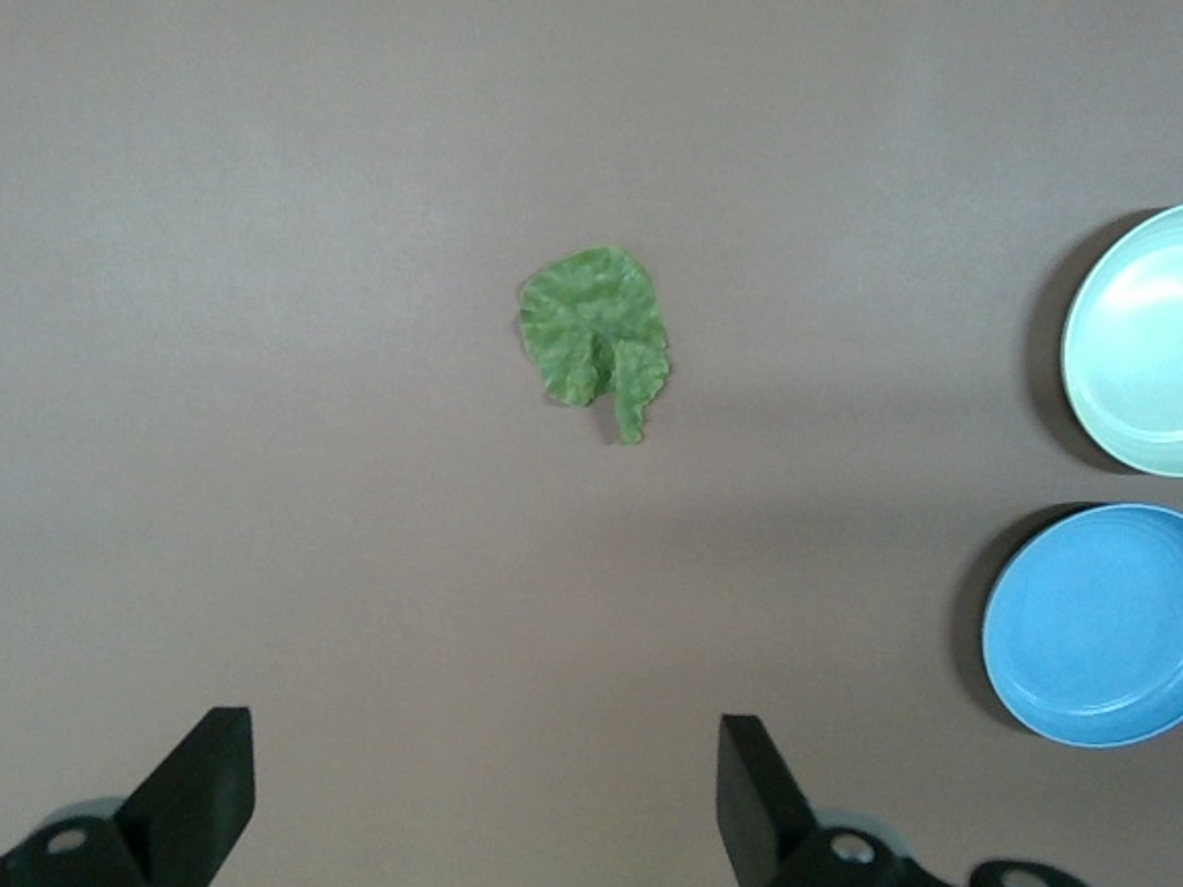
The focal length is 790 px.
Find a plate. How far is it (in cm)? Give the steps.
Position in the image: (1086, 604)
Endpoints: (1083, 512), (1083, 745)
Size in the image = 745 - 512 = 233 px
Real size ≈ 18.9 cm
Depth = focal length · real size / size in the image = 790 · 18.9 / 233 = 64.1 cm
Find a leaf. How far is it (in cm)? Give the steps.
Position in the image: (592, 319)
Endpoints: (571, 256), (625, 440)
Size in the image = √((625 - 571)² + (440 - 256)²) = 192 px
Real size ≈ 14.0 cm
Depth = focal length · real size / size in the image = 790 · 14.0 / 192 = 57.6 cm
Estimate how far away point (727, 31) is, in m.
0.55
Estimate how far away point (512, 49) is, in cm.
55.1
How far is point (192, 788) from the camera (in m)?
0.13
